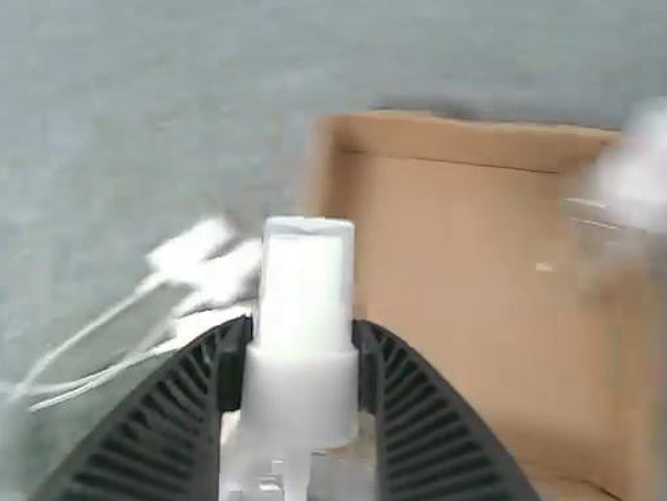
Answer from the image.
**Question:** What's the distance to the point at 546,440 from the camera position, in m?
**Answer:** 0.290

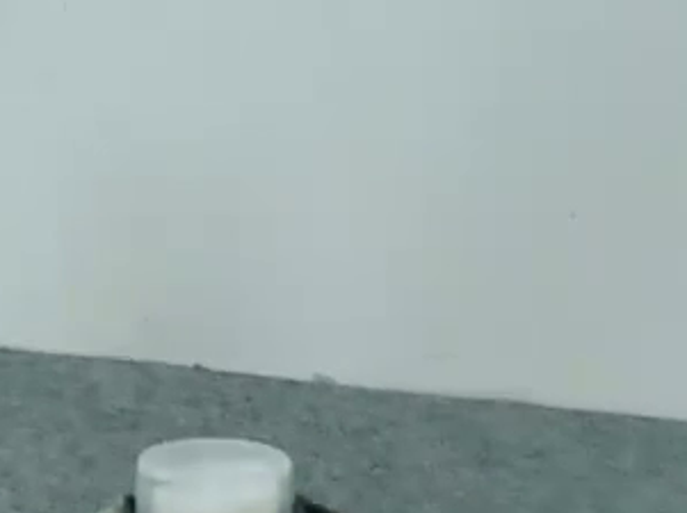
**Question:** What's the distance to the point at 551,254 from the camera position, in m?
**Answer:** 0.526

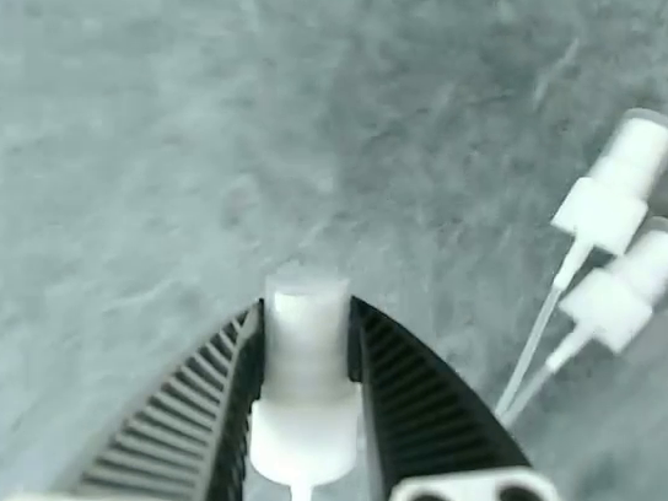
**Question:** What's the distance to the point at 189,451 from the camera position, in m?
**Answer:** 0.087

